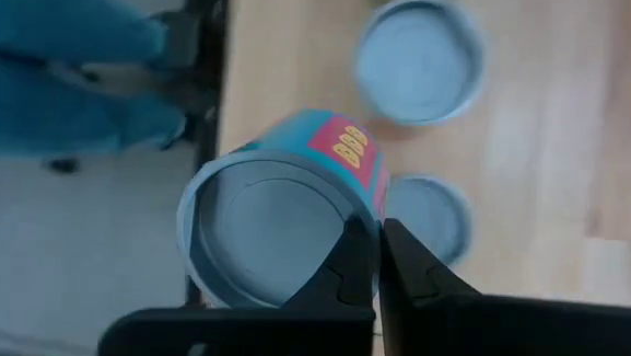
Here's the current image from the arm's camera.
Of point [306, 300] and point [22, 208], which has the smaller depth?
Point [306, 300], it seems.
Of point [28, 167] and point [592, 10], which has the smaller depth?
Point [592, 10], it seems.
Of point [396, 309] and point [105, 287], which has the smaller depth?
Point [396, 309], it seems.
